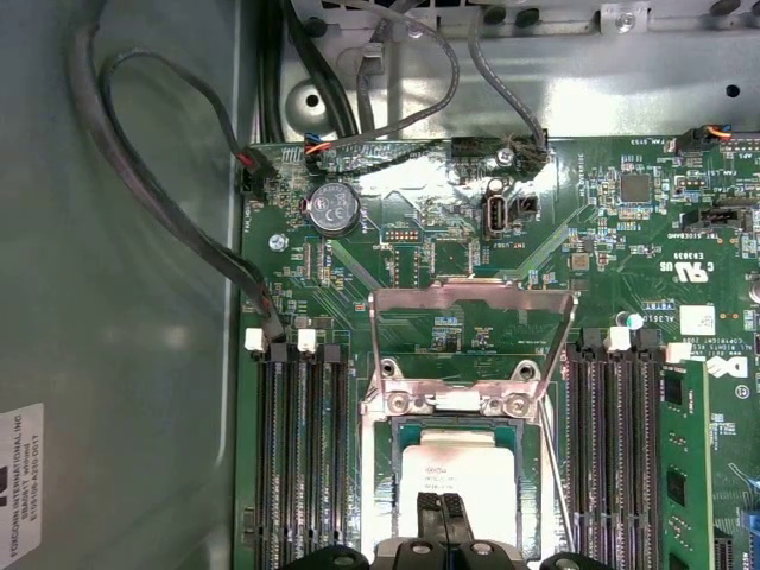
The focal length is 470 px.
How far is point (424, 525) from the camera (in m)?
0.13
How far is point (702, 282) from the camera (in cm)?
19.0
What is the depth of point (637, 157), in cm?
19.1
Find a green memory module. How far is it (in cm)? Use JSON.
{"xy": [677, 476], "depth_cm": 17.6}
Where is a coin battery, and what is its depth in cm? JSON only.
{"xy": [334, 208], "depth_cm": 19.0}
